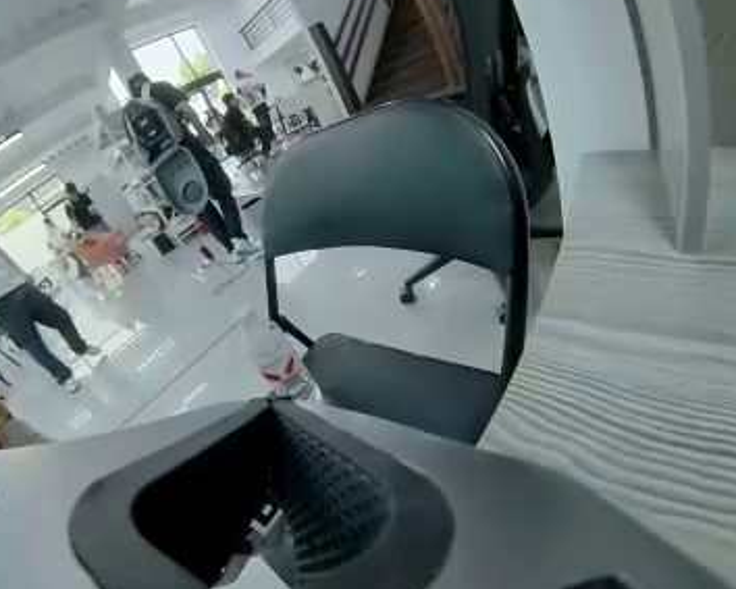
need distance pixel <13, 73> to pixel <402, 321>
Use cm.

~393.7 cm.

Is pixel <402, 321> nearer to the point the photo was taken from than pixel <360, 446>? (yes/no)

No.

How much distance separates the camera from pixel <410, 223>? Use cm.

~37.0 cm.

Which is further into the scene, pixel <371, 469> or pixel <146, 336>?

Pixel <146, 336>.

